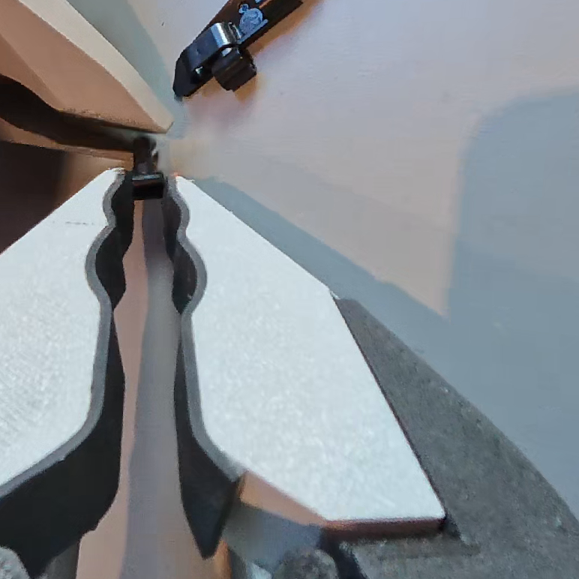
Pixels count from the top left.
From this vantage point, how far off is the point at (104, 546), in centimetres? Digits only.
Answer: 15.5
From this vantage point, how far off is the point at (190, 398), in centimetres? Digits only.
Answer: 7.9
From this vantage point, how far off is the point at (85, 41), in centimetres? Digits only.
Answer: 12.8
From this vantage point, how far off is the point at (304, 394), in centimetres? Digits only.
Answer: 8.3
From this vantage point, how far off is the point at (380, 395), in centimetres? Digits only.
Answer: 8.5
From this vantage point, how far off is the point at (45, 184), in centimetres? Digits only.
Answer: 17.4
